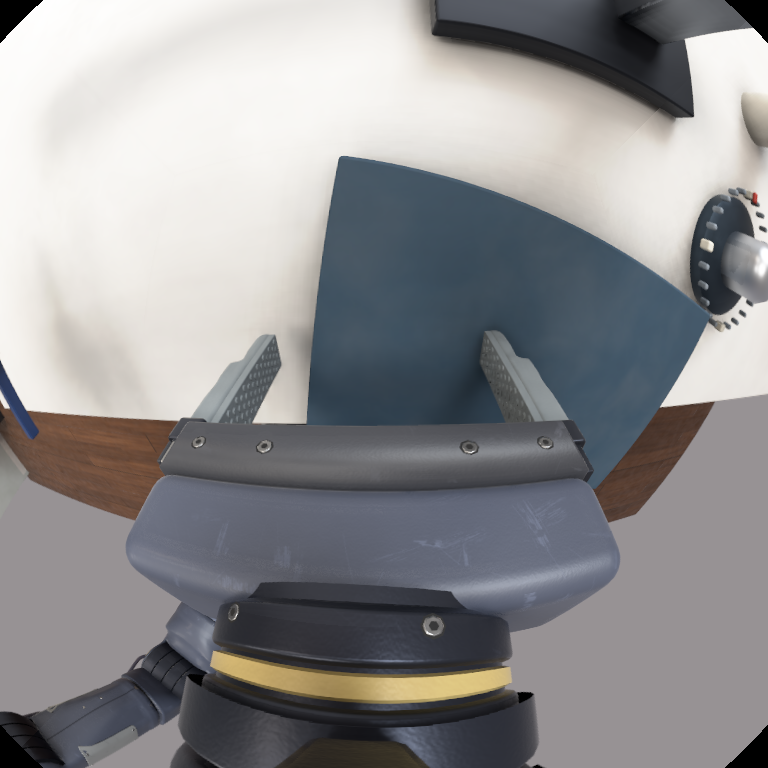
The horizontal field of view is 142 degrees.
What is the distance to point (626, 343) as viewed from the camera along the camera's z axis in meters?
0.157

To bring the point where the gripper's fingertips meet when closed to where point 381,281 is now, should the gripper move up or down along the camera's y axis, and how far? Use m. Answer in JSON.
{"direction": "up", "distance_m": 0.029}

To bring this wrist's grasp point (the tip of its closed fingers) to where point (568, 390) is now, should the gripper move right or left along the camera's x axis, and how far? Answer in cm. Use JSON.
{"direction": "right", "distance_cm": 12.4}

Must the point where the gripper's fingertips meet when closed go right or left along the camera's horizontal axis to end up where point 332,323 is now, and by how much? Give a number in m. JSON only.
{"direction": "left", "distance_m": 0.023}

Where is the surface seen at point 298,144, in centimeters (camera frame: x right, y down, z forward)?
(-4.5, -12.7, 12.5)

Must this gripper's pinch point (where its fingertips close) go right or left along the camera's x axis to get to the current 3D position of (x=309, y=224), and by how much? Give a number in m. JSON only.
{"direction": "left", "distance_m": 0.039}

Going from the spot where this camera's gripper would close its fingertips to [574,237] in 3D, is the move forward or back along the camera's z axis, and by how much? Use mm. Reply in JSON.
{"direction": "back", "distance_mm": 39}

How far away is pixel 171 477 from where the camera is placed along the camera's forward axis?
6.2cm

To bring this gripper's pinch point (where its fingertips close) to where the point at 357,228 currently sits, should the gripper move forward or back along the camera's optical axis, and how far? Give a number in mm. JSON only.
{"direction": "back", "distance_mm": 36}

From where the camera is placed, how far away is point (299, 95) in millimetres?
108

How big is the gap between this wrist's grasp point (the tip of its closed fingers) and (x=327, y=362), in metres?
0.030

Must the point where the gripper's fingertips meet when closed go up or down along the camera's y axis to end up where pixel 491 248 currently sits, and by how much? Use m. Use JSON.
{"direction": "up", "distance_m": 0.044}

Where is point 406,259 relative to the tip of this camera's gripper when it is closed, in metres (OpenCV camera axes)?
(0.013, -0.038, -0.028)

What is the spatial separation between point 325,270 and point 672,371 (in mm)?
261

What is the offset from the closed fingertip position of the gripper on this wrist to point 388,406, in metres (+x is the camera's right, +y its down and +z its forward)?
(0.005, 0.033, 0.022)

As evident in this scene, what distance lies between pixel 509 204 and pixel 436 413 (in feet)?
0.411

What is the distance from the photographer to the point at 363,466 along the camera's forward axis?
68 millimetres

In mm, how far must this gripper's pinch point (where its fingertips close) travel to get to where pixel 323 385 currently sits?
40

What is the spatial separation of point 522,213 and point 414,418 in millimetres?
132

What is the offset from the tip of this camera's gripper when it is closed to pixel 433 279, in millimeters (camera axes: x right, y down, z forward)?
(26, -30, -22)
